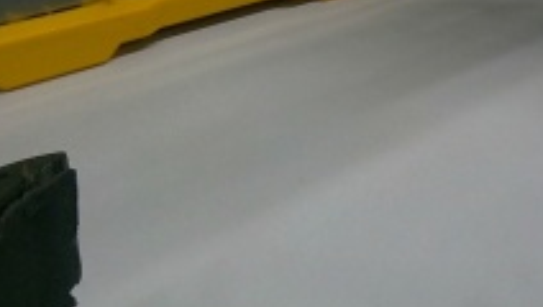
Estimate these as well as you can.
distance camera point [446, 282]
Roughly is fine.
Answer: The camera is 7 inches from point [446, 282].
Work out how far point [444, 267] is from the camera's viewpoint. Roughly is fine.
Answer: 7 inches from the camera.
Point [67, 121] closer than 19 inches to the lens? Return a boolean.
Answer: true
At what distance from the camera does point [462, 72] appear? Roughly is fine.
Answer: About 11 inches.
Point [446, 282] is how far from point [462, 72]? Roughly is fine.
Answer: approx 6 inches
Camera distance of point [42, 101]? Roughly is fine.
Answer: Looks like 10 inches.
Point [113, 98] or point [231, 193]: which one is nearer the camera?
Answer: Point [231, 193], by the look of it.
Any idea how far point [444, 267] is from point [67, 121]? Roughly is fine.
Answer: About 6 inches, straight-line.
